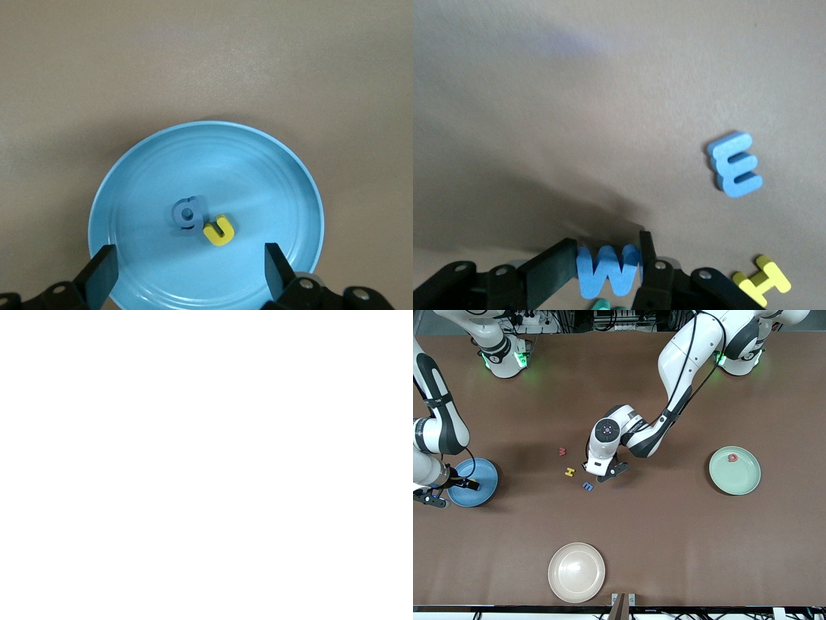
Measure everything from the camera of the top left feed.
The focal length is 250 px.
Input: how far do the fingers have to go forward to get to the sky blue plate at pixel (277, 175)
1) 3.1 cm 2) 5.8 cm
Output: 2) 5.8 cm
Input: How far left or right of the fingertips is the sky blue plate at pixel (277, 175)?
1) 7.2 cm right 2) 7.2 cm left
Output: 1) 7.2 cm right
